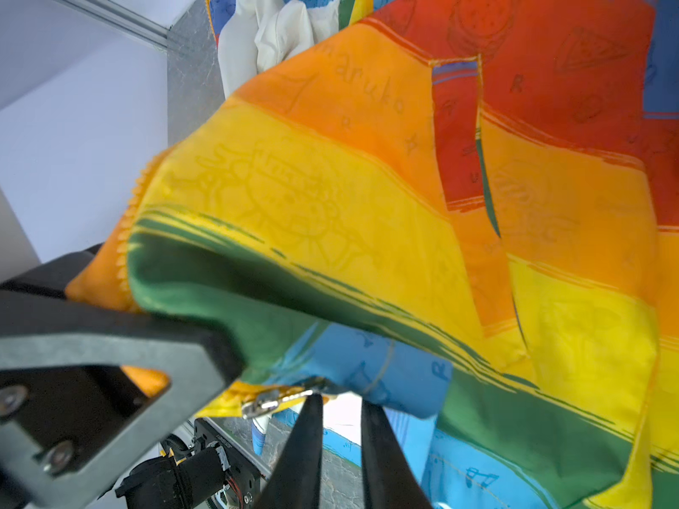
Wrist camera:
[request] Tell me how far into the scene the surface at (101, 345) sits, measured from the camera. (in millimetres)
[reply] roughly 68 mm
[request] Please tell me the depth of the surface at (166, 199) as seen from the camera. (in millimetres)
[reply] roughly 72 mm
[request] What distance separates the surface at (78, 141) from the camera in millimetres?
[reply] roughly 545 mm
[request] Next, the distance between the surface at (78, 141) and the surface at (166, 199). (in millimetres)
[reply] roughly 688 mm
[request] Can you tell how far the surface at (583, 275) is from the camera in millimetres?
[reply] roughly 144 mm
